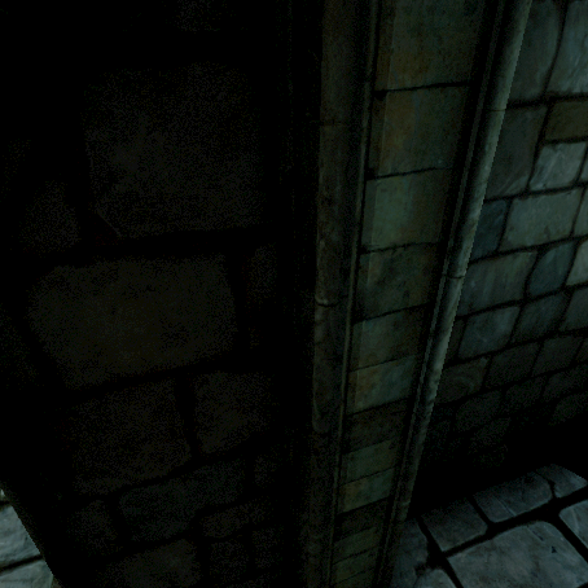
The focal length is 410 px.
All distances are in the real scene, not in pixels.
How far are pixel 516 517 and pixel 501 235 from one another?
2369 millimetres

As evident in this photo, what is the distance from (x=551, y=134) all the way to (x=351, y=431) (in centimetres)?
144

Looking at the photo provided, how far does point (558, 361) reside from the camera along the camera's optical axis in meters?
2.66

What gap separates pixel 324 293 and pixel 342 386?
43cm

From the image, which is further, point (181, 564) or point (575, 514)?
point (575, 514)

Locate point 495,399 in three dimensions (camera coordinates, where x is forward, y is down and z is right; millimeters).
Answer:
(2635, 635, 1240)

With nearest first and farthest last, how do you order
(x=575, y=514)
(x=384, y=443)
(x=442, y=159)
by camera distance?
(x=442, y=159)
(x=384, y=443)
(x=575, y=514)

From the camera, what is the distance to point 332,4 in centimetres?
79

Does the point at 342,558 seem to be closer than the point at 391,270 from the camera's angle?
No

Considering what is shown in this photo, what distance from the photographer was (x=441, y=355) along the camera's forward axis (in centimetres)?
152

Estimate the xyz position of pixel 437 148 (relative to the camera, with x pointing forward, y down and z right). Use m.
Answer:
(1.07, -0.39, 0.38)

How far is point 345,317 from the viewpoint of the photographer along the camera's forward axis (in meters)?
1.29

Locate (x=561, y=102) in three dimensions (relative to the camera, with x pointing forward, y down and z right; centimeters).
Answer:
(160, -76, 106)

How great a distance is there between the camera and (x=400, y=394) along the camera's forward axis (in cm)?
161

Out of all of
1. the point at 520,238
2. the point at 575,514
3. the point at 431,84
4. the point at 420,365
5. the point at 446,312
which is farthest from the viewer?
the point at 575,514

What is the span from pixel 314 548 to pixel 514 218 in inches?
68.8

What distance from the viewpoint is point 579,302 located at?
7.80 ft

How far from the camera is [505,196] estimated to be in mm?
1752

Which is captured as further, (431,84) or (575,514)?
(575,514)

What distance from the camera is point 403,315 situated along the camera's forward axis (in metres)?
1.37

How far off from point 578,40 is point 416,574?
10.1 feet

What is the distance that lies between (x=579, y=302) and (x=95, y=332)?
2.48m

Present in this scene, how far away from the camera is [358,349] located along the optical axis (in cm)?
139
